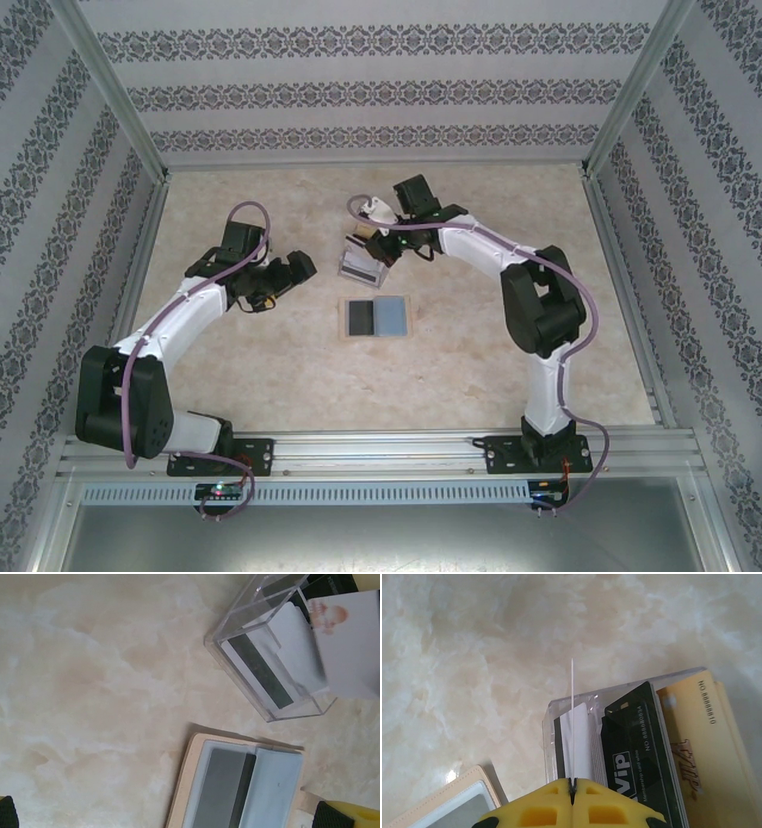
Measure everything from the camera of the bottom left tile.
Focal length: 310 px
the white card seen at (357, 642) sideways correction (m) ... right: 0.12
jaw tips to the white card seen at (357, 642) forward along the gripper's pointing direction (m) ... 0.12
